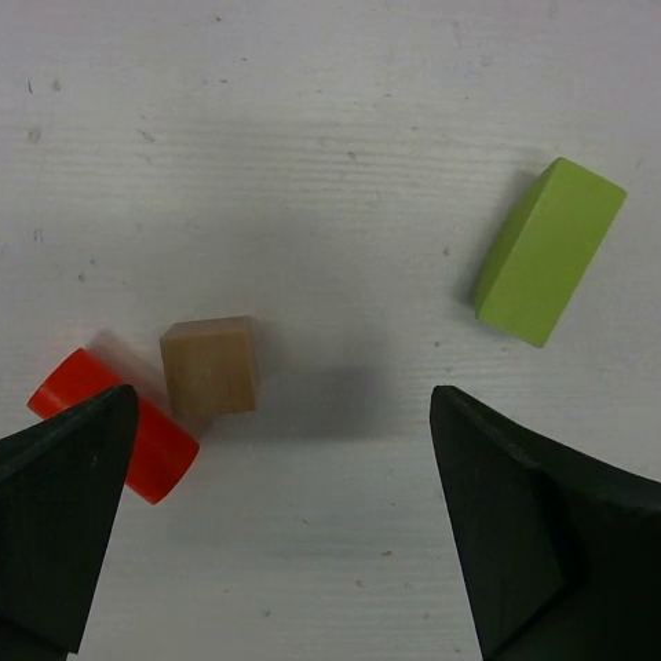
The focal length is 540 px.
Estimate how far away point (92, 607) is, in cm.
19.6
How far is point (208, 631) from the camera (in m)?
0.20
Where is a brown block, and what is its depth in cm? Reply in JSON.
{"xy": [208, 358], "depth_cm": 15.5}
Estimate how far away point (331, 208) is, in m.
0.17
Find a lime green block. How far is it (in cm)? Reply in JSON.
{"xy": [554, 230], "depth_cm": 16.0}
